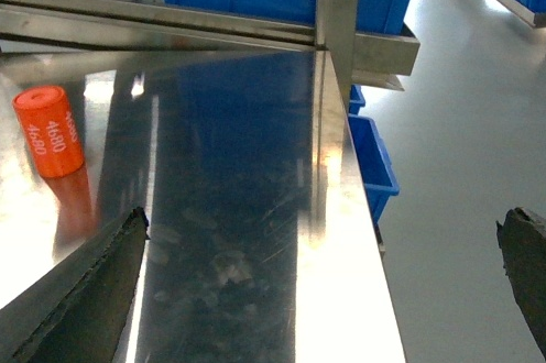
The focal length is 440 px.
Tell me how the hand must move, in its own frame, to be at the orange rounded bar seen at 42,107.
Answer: Left: 0.237 meters, down: 0.124 meters, forward: 0.280 meters
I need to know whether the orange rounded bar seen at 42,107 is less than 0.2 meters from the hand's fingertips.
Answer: Nope
